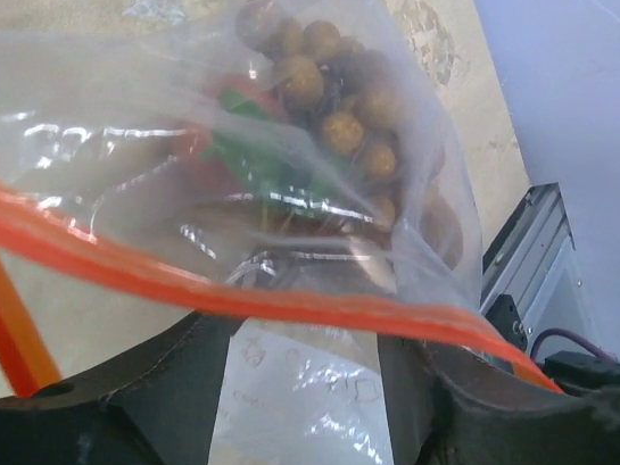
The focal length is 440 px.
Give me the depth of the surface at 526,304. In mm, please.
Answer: 473 millimeters.
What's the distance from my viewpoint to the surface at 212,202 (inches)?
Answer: 8.5 inches.
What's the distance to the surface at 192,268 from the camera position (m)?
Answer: 0.214 meters.
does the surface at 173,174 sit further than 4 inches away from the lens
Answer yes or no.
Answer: Yes.
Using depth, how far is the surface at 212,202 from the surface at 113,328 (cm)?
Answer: 7.2 centimeters.
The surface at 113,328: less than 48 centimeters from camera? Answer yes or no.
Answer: Yes.
